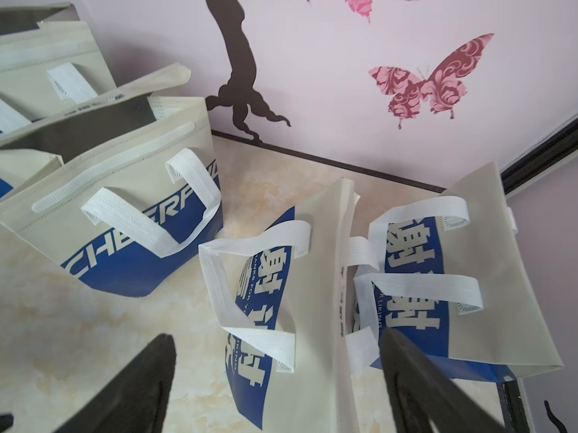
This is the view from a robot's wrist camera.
the takeout bag at <4, 79> left-right relation to gripper - Left.
fingertip plane to the white handle at <275, 342> - 7.1 cm.
TCP approach offset of the takeout bag at <4, 79> - 21.8 cm.
hand lateral shift for the white handle at <275, 342> - Left 0.3 cm.
Vertical TCP aim correction toward the takeout bag at <4, 79> (wrist cam) - Up.
